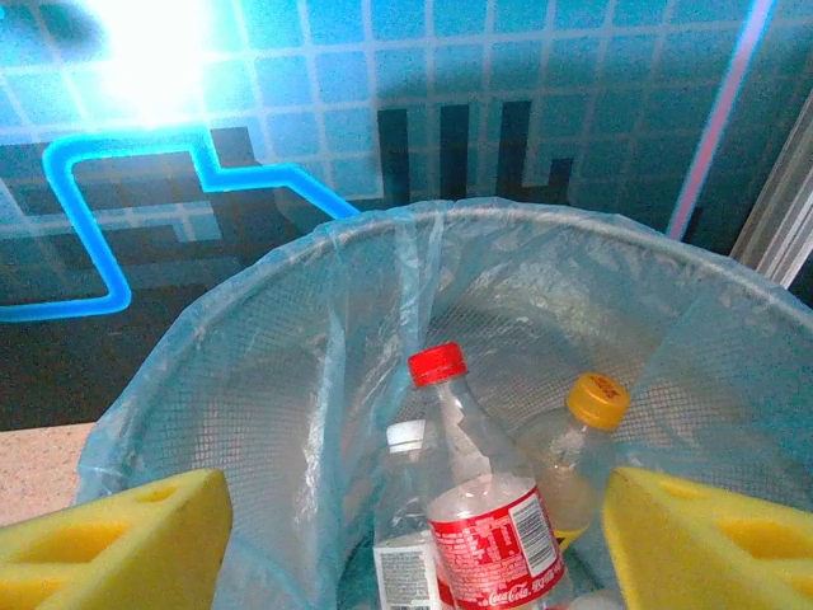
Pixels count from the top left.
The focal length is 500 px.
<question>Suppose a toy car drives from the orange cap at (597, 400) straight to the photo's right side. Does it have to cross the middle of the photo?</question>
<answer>No.</answer>
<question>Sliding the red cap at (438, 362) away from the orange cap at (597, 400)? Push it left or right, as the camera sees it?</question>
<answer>Left.</answer>
